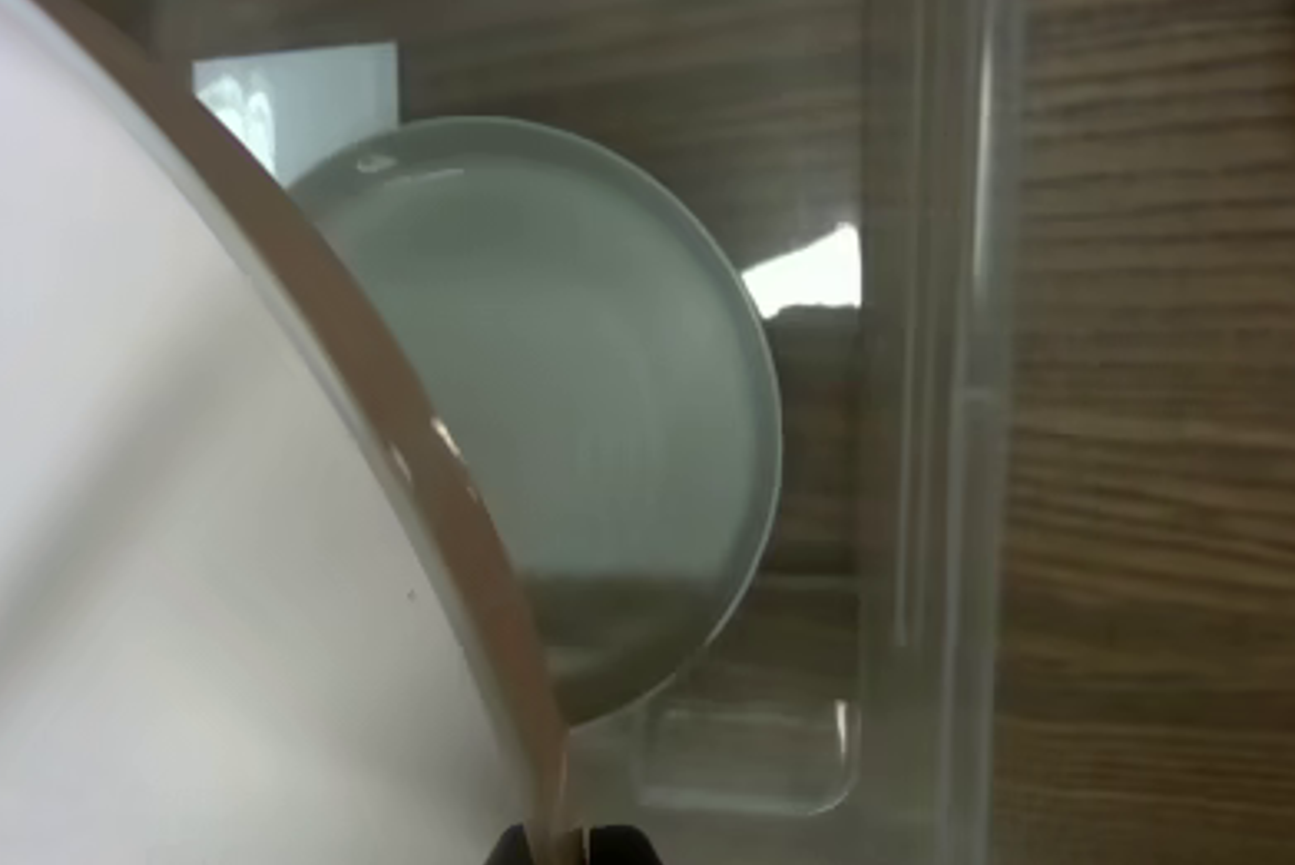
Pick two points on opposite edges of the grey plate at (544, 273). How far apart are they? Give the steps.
True size ~ 18.3 cm
Edge pixels: (454, 119), (721, 627)
Size in pixels = sqrt((721 - 454)**2 + (627 - 119)**2) = 574 px
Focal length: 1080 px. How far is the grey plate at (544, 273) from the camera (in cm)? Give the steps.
Distance = focal length * true size / size in pixels = 1080 * 18.3 / 574 = 34.4 cm
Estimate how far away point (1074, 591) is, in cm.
31.6
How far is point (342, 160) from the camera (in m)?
0.35
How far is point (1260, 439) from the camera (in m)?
0.30
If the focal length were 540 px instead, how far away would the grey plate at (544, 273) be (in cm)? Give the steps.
Distance = focal length * true size / size in pixels = 540 * 18.3 / 574 = 17.2 cm
